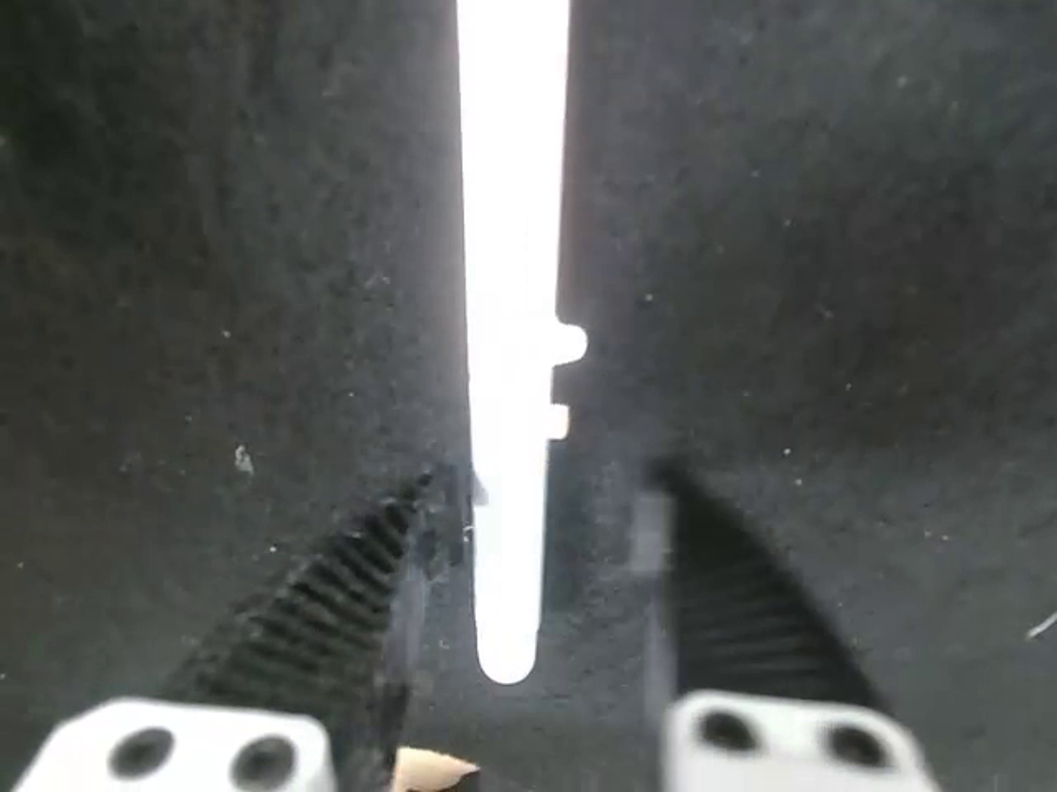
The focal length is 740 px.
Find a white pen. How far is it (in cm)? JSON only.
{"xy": [511, 248], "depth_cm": 10.9}
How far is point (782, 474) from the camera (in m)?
0.130
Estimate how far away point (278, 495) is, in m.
0.145
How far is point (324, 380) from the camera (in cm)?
12.7
